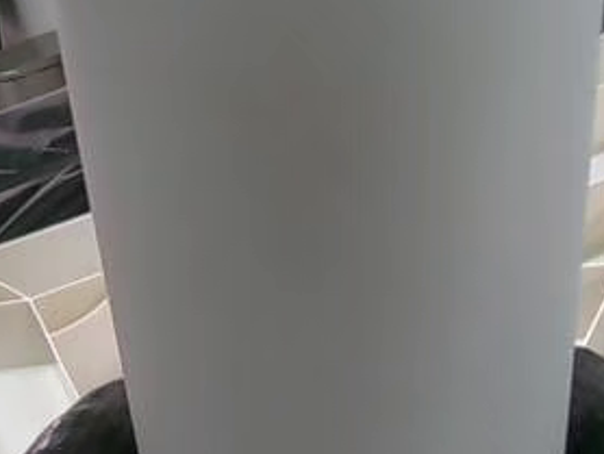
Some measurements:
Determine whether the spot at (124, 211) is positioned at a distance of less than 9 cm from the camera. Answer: yes
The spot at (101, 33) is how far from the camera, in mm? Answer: 59 mm
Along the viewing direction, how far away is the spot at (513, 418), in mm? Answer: 62 mm
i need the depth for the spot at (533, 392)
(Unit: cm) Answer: 6.2 cm
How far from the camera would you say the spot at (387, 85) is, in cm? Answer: 5.4 cm
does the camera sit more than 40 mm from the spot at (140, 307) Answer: yes
